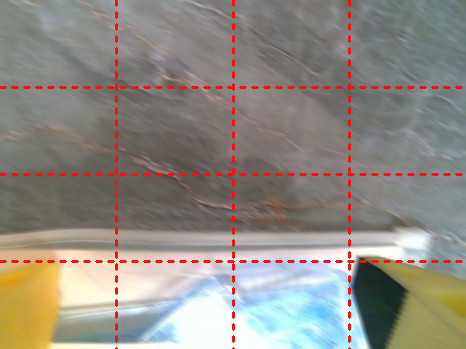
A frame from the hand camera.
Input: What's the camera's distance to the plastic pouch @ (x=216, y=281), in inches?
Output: approximately 4.2 inches
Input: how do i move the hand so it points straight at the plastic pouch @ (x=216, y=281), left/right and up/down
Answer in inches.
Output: 0.1 inches right and 0.5 inches down
